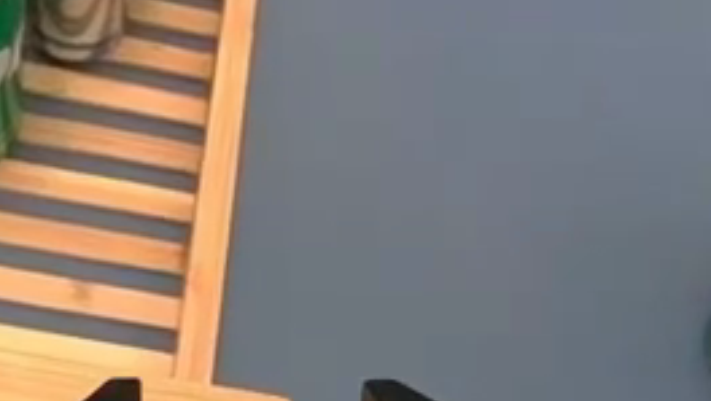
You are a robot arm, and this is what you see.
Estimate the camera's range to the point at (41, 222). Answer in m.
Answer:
approximately 0.39 meters
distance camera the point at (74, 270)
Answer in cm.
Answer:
approximately 39 centimeters
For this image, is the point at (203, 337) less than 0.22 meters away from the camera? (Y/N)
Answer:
N
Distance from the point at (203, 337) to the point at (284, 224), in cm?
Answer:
approximately 8 centimeters
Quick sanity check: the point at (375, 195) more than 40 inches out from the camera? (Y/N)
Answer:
N
